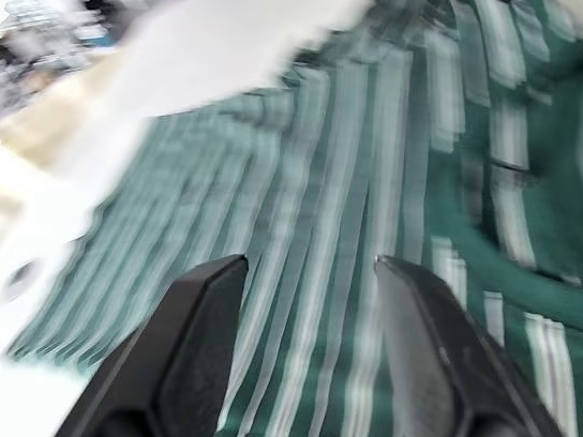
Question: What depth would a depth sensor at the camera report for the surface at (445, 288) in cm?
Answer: 7.1 cm

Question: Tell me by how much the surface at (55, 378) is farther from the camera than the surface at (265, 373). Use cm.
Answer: 8.0 cm

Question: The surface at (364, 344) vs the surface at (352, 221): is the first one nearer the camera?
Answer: yes

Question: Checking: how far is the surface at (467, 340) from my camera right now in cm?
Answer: 6.0 cm

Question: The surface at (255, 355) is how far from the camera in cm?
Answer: 17.9 cm

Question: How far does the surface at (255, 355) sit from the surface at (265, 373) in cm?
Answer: 1.2 cm

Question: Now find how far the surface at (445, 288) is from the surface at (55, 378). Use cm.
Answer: 30.2 cm

